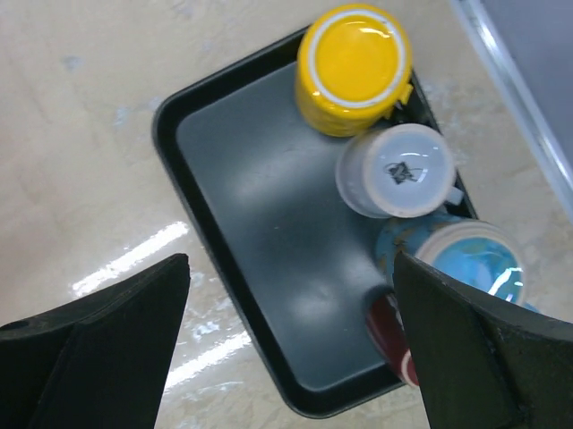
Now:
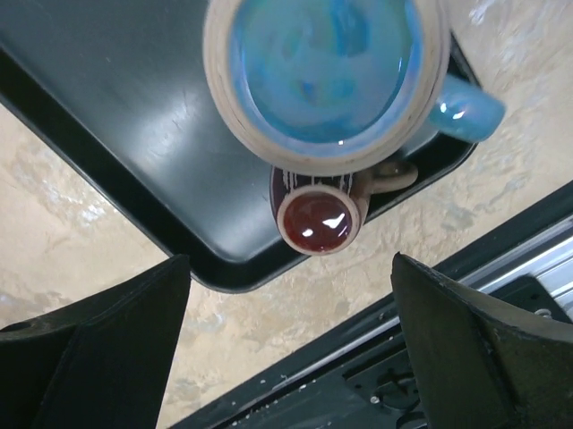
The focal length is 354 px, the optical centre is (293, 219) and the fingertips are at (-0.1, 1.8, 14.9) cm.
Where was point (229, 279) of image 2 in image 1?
[307, 403]
